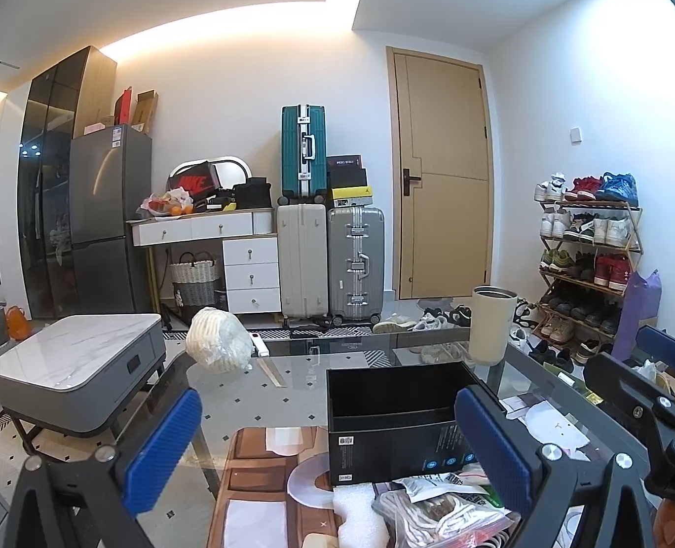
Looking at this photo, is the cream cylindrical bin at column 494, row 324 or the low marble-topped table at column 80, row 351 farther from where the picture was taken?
low marble-topped table
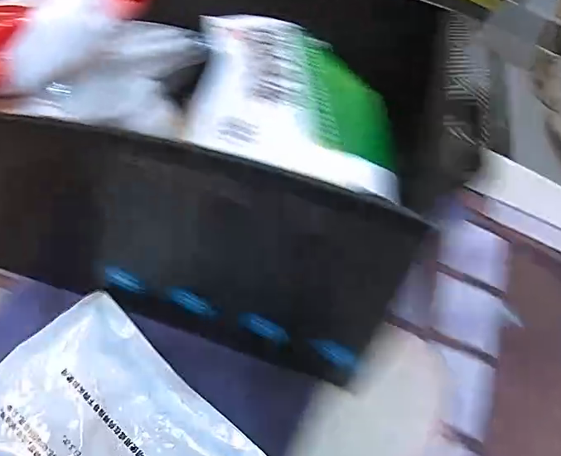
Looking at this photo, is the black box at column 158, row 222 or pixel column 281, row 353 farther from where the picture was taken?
pixel column 281, row 353
